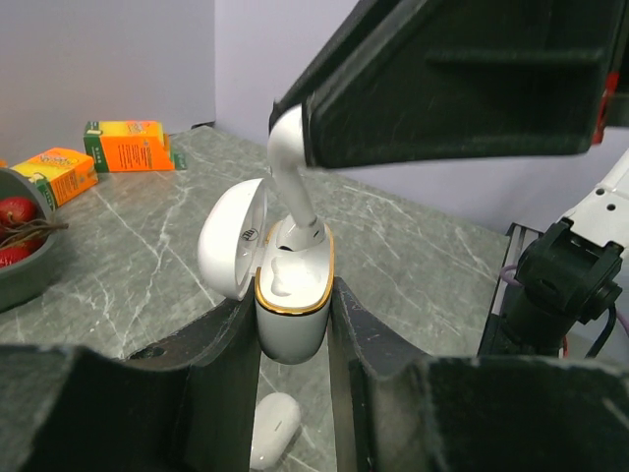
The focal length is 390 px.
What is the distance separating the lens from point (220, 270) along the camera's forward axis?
0.10m

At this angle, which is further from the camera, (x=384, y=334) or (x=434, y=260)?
(x=434, y=260)

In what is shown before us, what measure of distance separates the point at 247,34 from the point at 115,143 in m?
0.37

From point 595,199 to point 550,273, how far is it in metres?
0.08

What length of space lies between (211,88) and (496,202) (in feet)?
2.21

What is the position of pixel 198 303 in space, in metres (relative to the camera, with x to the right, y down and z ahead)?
(-0.135, 0.076, 0.452)

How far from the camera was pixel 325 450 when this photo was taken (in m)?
0.33

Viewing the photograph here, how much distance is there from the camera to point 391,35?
0.08 metres

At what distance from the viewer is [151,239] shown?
1.765 feet

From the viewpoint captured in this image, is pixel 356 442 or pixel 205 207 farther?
pixel 205 207

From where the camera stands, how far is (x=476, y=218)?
0.73 metres

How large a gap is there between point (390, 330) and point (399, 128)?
4.7 cm

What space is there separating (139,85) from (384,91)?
0.81 meters

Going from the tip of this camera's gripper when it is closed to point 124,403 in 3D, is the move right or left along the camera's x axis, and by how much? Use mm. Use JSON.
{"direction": "left", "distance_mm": 17}

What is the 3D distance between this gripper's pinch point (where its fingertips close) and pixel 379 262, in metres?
0.42

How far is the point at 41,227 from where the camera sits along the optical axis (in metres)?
0.41

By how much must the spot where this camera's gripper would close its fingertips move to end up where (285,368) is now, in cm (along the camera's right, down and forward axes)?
(-2.3, 11.5, 24.5)

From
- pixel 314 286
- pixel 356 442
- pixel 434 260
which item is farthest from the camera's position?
pixel 434 260

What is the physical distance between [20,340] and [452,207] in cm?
69.0

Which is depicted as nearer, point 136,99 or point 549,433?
point 549,433

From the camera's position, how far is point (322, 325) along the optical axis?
114 mm

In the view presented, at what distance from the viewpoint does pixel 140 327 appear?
1.352ft

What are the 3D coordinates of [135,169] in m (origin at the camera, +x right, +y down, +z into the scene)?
(-0.319, -0.123, 0.686)

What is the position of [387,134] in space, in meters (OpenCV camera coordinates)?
(0.017, -0.023, 0.087)

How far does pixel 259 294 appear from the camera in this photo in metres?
0.11

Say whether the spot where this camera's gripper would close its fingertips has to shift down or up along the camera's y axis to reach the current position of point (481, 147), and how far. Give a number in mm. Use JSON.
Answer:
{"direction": "up", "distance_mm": 41}

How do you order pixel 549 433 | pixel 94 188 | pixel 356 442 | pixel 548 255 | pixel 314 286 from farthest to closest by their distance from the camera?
1. pixel 94 188
2. pixel 548 255
3. pixel 314 286
4. pixel 356 442
5. pixel 549 433
